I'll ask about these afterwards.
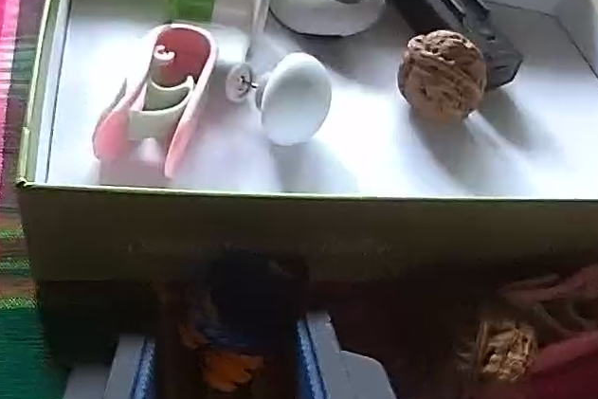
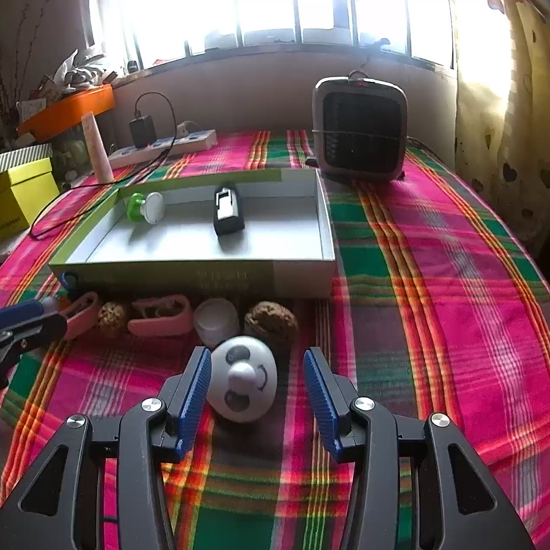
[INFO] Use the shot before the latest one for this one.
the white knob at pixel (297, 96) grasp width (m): 0.025
